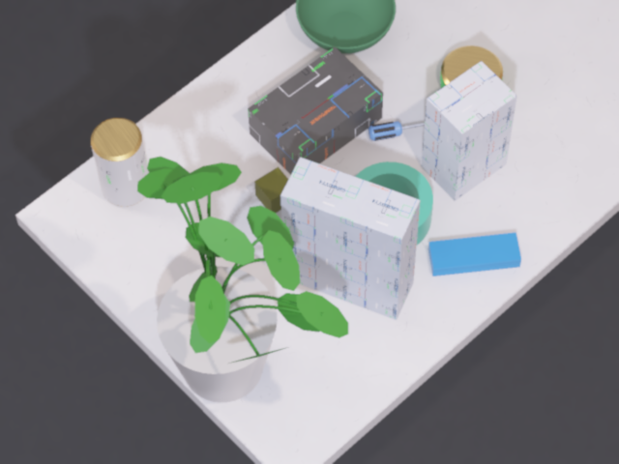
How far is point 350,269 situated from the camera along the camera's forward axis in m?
2.21

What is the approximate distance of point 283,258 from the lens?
1982 mm

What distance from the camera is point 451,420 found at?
2922mm

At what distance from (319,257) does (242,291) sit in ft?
0.40

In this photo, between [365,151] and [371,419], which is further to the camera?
[365,151]

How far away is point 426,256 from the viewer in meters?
2.33

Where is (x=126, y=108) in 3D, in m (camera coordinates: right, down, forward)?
(-0.333, -0.224, 3.235)

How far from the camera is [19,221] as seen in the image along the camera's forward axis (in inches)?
93.47

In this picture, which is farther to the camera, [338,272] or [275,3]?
[275,3]

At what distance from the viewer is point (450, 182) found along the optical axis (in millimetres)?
2342

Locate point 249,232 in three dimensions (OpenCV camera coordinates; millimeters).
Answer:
(-80, 1, 2348)

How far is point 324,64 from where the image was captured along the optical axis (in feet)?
7.88

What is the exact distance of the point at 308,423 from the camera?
7.254 feet

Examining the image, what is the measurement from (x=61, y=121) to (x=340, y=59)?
95.4cm

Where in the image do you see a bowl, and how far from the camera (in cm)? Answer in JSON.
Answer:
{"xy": [345, 22], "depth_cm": 251.0}

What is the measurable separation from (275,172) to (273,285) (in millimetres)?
154

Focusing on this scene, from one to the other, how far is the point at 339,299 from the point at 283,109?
269mm

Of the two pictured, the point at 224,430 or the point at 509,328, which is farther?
the point at 509,328

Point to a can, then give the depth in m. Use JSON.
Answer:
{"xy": [119, 160], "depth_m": 2.267}
